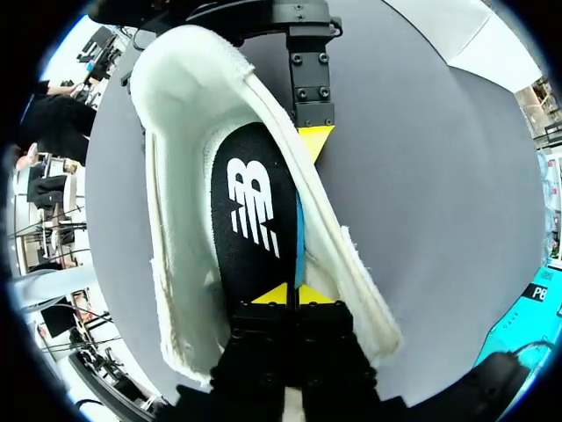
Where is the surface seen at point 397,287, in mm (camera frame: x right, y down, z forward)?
(92, 64, 137)

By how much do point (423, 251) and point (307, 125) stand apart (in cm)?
14.1

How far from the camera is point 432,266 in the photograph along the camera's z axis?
0.133 metres

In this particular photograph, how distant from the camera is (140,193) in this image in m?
0.161

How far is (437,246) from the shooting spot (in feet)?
0.431

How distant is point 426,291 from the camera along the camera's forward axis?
13.4 centimetres

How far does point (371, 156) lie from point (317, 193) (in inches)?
3.51

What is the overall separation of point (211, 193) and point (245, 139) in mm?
44

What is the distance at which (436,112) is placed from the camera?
12.5 cm

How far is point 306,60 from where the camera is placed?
2.80 inches

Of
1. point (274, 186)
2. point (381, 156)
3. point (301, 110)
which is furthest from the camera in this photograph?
point (381, 156)

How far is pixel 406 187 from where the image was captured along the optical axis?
0.438 ft

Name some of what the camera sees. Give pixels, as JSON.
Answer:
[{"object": "insole", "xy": [251, 220]}]

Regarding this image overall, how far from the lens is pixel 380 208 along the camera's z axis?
137 mm

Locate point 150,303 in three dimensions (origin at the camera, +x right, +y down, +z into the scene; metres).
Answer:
(-0.188, 0.114, 0.166)

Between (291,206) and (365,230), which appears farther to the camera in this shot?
(365,230)

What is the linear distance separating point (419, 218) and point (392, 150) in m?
0.062

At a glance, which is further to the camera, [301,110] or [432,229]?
[432,229]
